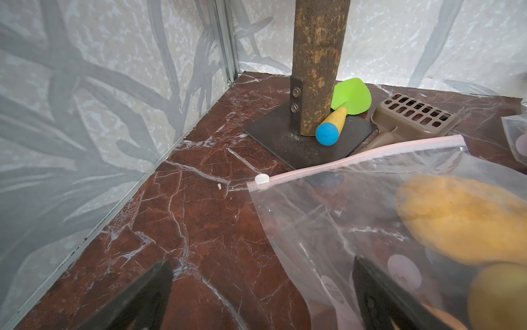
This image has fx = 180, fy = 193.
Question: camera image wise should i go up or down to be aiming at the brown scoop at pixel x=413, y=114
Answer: up

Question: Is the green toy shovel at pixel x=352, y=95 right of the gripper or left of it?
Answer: right

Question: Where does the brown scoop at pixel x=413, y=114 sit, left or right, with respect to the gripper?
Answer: right

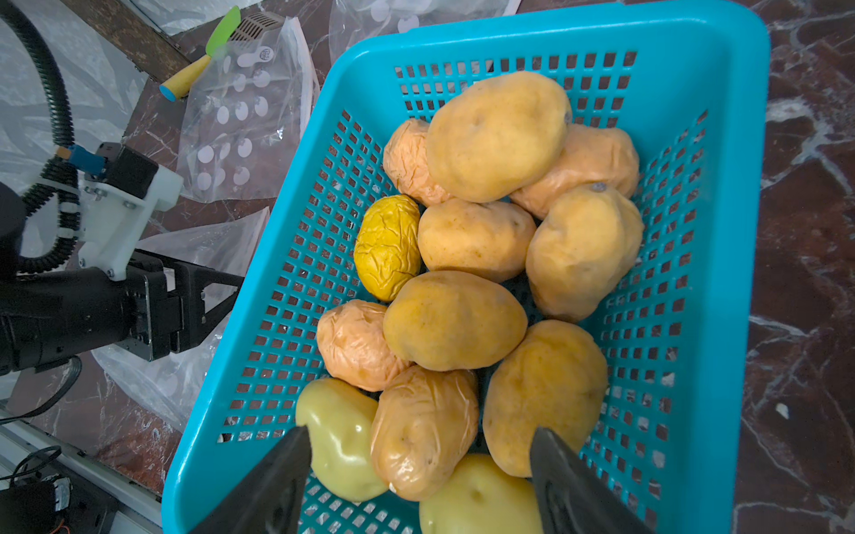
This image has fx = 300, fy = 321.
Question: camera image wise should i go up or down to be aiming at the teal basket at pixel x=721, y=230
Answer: up

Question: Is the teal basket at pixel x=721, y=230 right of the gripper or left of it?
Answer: right

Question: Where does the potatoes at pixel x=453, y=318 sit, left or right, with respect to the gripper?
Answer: right

